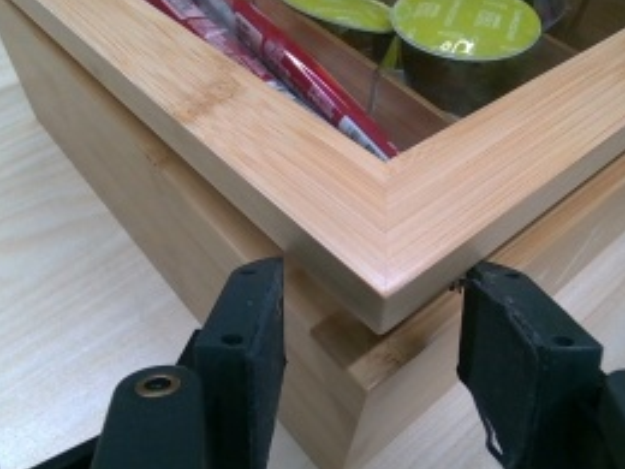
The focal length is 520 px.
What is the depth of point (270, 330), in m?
0.083
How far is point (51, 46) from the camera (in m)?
0.171
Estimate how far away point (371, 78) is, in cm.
17.3
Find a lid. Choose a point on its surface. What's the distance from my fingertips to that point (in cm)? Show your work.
Where the fingertips would meet: at (376, 311), depth: about 11.4 cm
Lid: at (474, 25), depth: about 18.1 cm
Forward = object depth - fingertip depth = 18.1 - 11.4 = 6.7 cm
Right of the fingertips: about 4.0 cm
Down from the fingertips: about -9.5 cm
Total distance = sqrt(forward^2 + right^2 + down^2) = sqrt(6.7^2 + 4.0^2 + (-9.5)^2) = 12.3 cm
